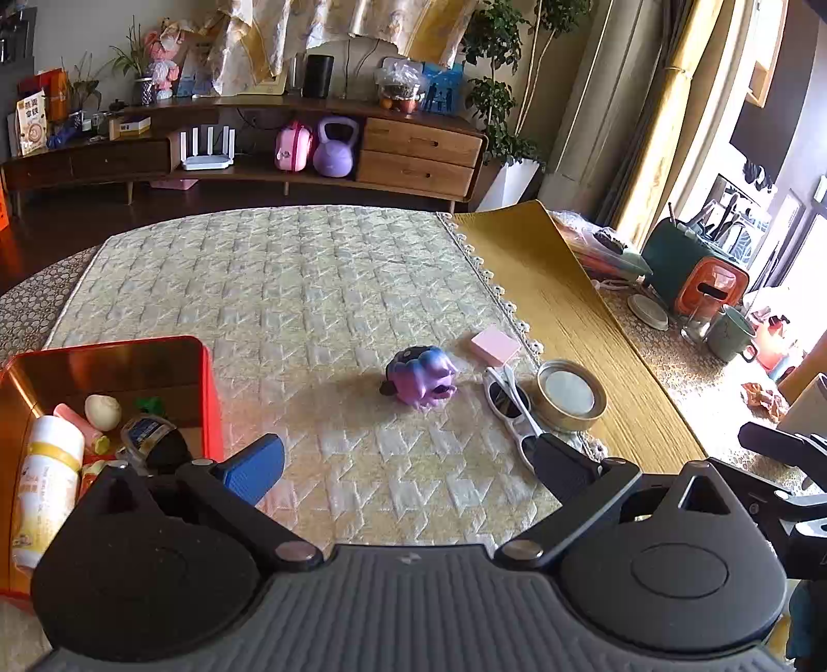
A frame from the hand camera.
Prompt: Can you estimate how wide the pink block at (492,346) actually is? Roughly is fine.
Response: My estimate is 4 cm.

